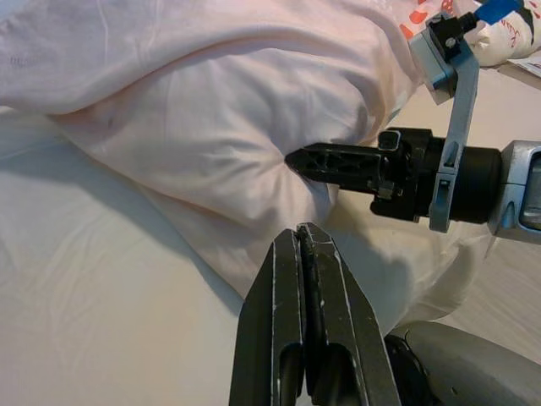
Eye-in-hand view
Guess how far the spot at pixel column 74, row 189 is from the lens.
32.7 centimeters

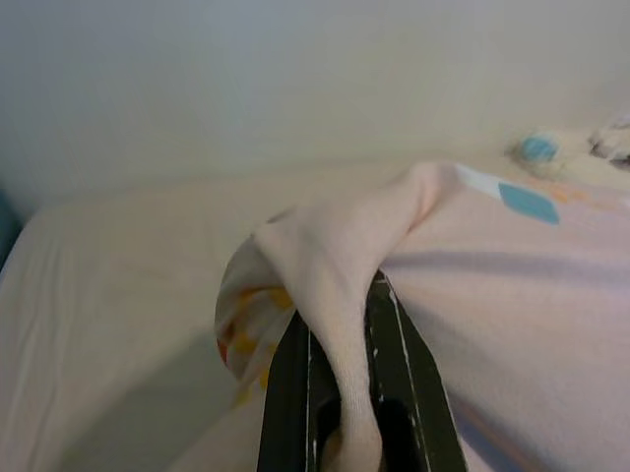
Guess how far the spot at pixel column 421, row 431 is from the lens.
6.1 centimeters

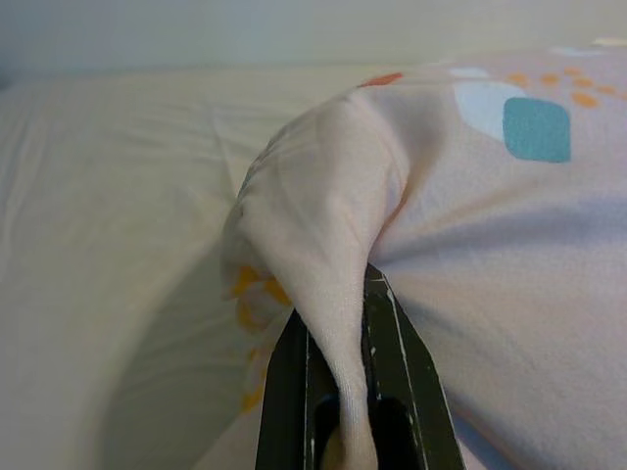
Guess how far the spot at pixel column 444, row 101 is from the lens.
11.4 centimeters

